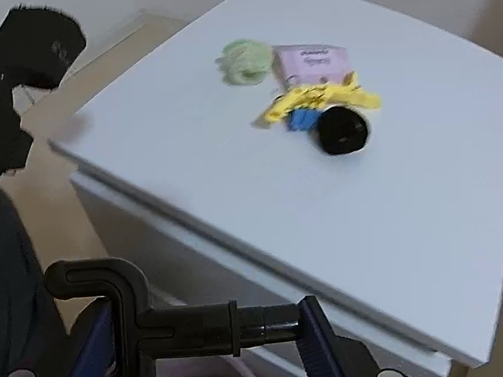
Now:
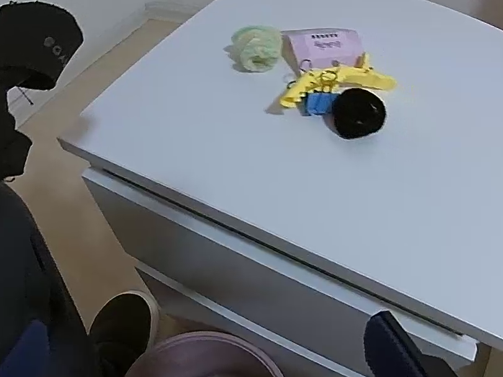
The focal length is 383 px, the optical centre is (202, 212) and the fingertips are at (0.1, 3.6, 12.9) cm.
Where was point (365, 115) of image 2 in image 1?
[348, 133]
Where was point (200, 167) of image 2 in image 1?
[183, 176]
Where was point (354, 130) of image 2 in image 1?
[337, 147]
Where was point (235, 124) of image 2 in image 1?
[220, 136]
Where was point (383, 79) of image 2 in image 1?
[370, 98]
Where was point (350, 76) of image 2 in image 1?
[337, 94]
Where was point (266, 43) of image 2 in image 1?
[256, 57]
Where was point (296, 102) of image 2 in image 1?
[281, 117]
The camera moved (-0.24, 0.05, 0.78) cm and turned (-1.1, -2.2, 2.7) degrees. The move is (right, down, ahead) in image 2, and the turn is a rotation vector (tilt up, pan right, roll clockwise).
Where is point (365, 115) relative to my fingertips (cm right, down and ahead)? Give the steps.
In image 1: (348, 133)
Lens distortion: too large to triangulate
Depth ≈ 23.4 cm
Right of the camera ≈ 10.9 cm
Down from the camera ≈ -6.5 cm
Offset = (right, down, depth) − fingertips = (10.9, -6.5, 23.4) − (0.1, 3.6, 12.9) = (10.8, -10.1, 10.5) cm
If I closed now, would that point be between the fingertips? no
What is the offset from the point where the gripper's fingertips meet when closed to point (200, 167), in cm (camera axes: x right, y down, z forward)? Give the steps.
In image 1: (183, 176)
Lens distortion: small
Corrected for the turn = (183, 176) rotated by (1.1, 2.2, -2.7) degrees = (196, 169)
Parallax in x = 196 − 200 = -4 px, too small to triangulate
Depth ≈ 24.8 cm
Right of the camera = (x − centre x) × depth / focal length = (200 − 202) × 24.8 / 383 = -0.1 cm
Down from the camera = (y − centre y) × depth / focal length = (167 − 212) × 24.8 / 383 = -2.9 cm
Offset = (right, down, depth) − fingertips = (-0.1, -2.9, 24.8) − (0.1, 3.6, 12.9) = (-0.2, -6.5, 11.9) cm
If I closed now, would that point be between the fingertips? no
